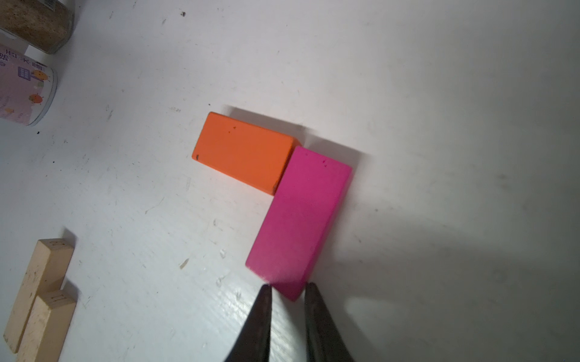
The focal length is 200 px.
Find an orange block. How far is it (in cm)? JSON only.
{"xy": [243, 150], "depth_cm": 10.8}
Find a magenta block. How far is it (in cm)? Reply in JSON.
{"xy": [298, 223], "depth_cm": 9.2}
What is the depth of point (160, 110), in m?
0.159
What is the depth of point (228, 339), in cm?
11.0
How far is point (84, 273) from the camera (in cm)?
16.0
